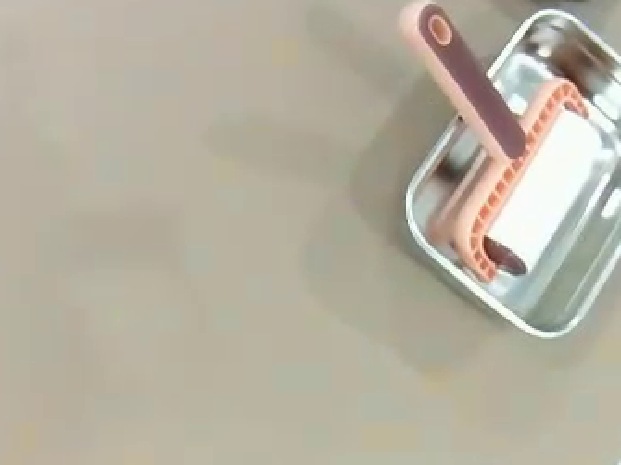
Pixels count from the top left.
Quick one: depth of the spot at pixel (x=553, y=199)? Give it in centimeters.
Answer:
38.6 cm
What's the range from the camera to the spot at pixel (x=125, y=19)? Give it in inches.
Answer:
15.9 in
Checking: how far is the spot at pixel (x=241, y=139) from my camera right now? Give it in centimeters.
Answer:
40.5 cm
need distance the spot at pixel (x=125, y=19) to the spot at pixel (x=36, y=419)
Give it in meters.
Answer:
0.254 m
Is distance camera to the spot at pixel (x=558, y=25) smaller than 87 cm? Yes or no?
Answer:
yes
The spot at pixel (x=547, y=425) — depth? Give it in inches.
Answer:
16.3 in
